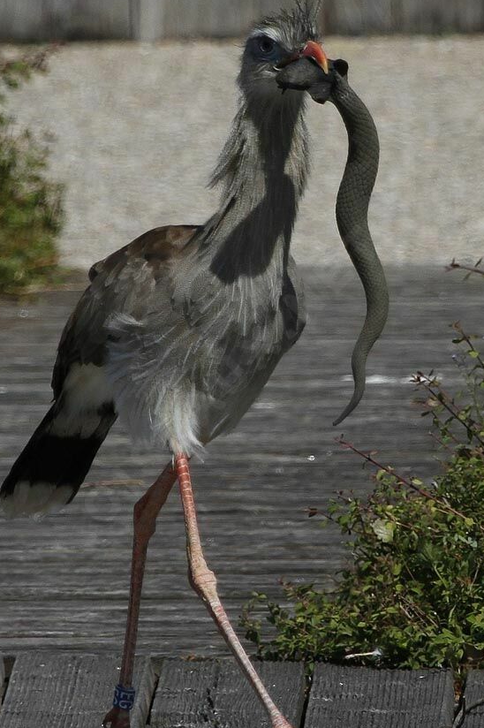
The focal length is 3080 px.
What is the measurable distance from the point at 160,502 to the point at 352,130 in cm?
163

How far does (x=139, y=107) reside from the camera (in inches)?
1060

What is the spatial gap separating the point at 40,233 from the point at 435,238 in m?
3.45

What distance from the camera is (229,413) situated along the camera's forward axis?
8.25 m

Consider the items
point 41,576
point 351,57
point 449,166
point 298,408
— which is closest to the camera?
point 41,576

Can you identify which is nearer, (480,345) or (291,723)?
(291,723)

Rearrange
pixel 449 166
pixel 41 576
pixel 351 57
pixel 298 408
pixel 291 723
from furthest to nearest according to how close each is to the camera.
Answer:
1. pixel 351 57
2. pixel 449 166
3. pixel 298 408
4. pixel 41 576
5. pixel 291 723

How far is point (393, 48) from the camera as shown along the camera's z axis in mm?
28846

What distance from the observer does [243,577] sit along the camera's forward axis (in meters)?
9.75

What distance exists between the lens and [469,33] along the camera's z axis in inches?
1153

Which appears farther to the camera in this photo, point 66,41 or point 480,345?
point 66,41

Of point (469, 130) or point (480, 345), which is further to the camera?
point (469, 130)

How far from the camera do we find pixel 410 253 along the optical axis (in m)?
19.3

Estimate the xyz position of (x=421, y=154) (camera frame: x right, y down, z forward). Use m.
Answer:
(1.43, -1.67, 24.54)

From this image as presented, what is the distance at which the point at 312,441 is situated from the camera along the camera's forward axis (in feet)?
40.5

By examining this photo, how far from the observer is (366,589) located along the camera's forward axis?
27.4 feet

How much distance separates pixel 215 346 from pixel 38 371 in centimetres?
619

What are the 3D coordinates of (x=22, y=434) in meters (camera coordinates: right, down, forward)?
(-0.90, 0.29, 12.58)

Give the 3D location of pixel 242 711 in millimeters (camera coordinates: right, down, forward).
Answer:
(1, 869, 7704)

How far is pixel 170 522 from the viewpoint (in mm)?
10802

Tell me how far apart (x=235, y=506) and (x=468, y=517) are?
251 centimetres

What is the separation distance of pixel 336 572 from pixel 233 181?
5.10 ft

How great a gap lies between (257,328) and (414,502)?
940 millimetres
